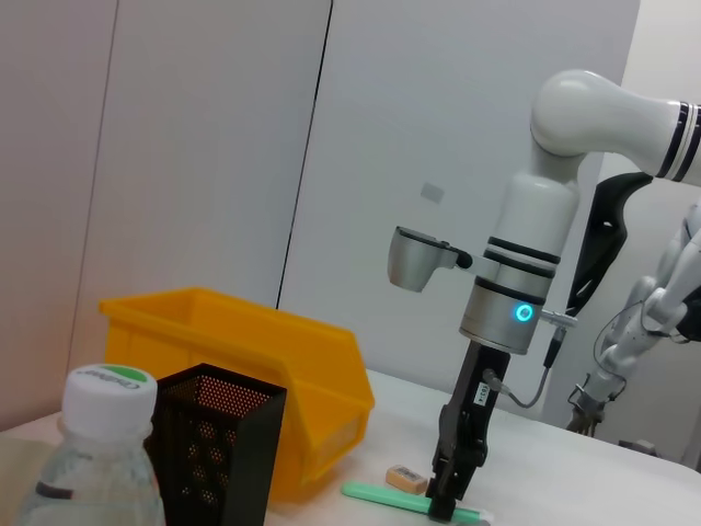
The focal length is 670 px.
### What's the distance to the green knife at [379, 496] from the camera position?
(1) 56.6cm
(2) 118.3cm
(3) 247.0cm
1

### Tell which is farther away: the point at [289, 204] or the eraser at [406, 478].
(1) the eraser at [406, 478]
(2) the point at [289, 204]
2

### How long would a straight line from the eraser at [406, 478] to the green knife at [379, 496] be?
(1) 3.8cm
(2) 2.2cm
1

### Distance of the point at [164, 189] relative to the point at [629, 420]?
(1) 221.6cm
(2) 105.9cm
1

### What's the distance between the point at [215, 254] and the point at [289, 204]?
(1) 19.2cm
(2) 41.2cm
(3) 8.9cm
1

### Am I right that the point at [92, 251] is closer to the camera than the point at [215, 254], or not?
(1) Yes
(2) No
1

